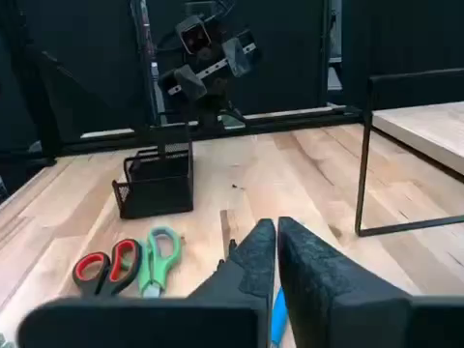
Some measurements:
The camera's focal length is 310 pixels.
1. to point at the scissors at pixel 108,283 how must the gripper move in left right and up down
For the TCP to aim directly at the scissors at pixel 108,283, the required in-plane correction is 14.9cm to the left and 15.9cm down.
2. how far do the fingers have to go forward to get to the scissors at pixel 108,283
Projected onto the approach axis, the distance from the fingertips to the scissors at pixel 108,283 comes to 16.1cm.
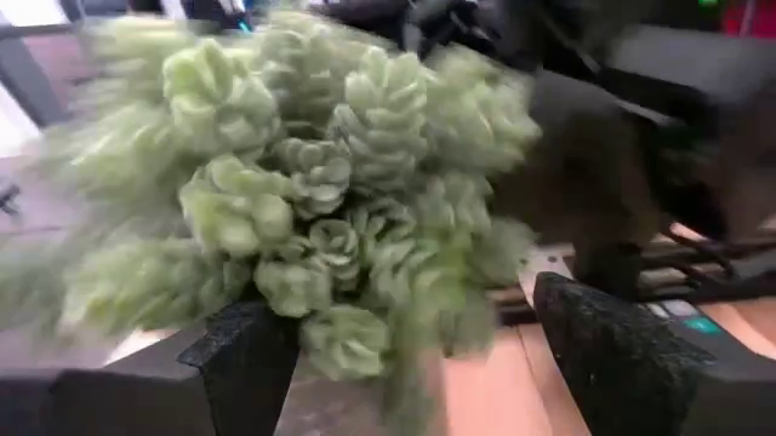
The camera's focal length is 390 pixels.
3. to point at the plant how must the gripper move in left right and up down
For the TCP to aim directly at the plant, the required in-plane correction is 3.4cm to the left and 3.9cm up.
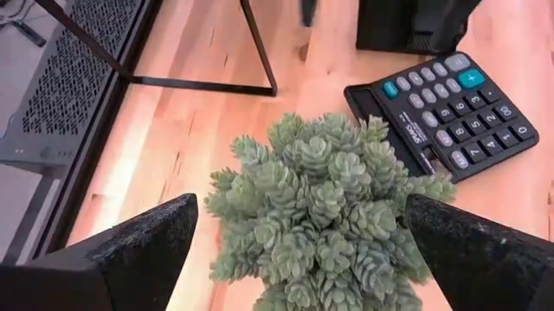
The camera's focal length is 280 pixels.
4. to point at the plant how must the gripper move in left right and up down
For the TCP to aim directly at the plant, the required in-plane correction is 0.4cm to the right and 1.4cm down.
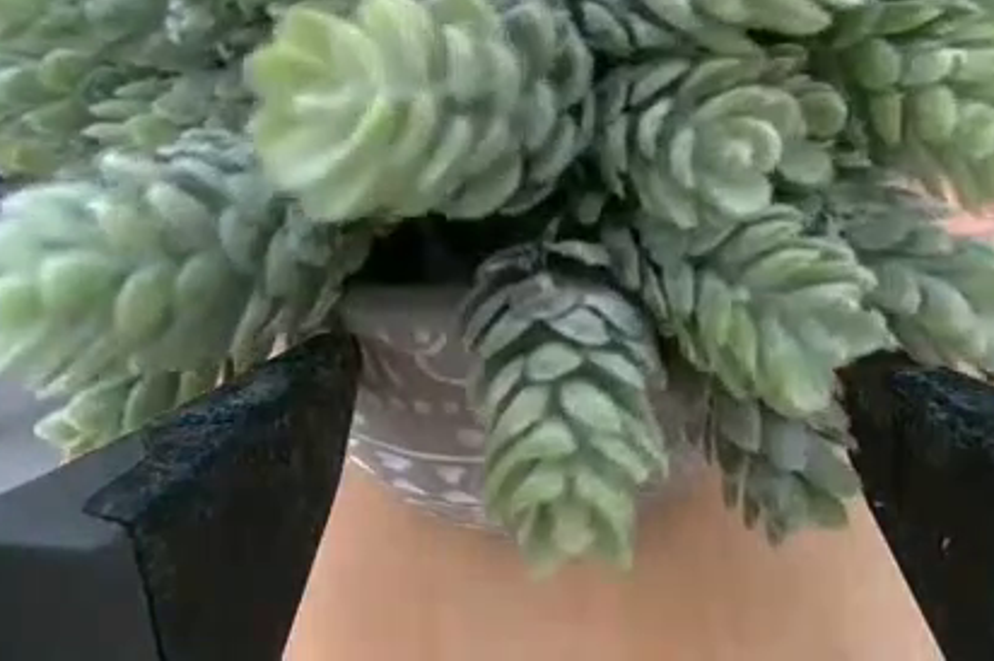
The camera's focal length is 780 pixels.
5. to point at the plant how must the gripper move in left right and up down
For the TCP to aim directly at the plant, the required in-plane correction is 0.1cm to the right and 4.8cm up.
